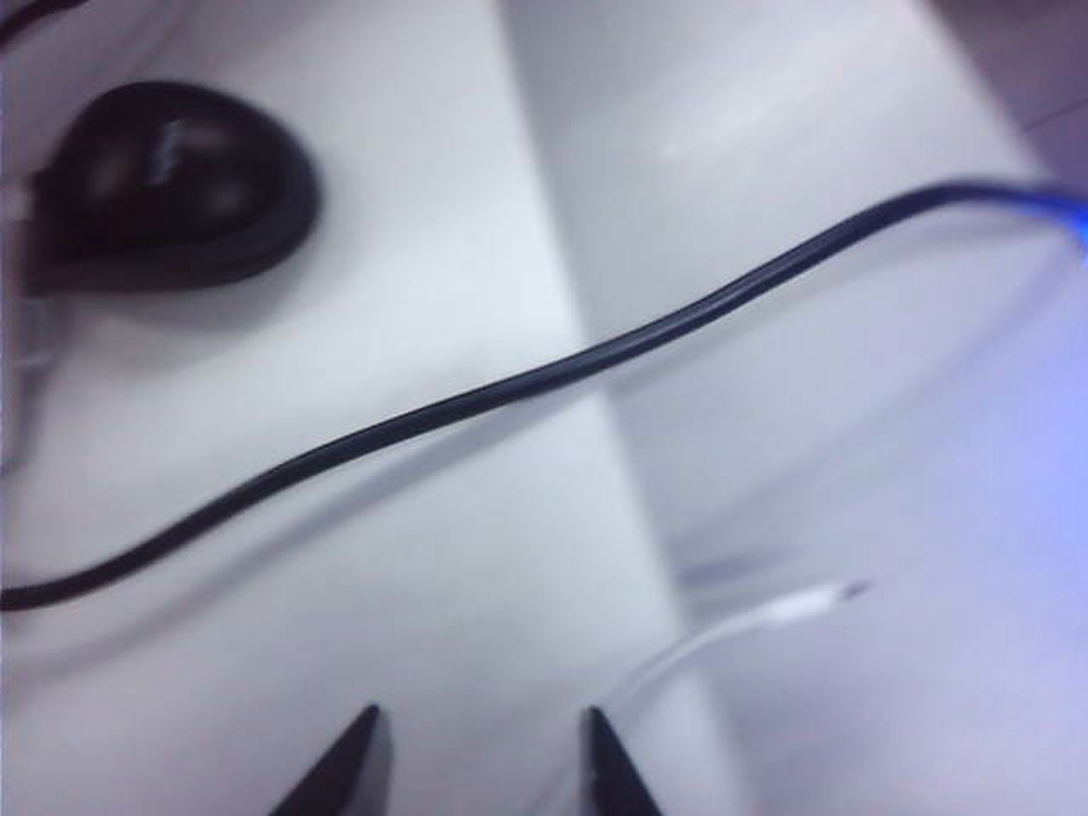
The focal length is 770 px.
the mouse located at (172, 187) grasp width:
0.06 m
object length the mouse located at (172, 187):
0.09 m
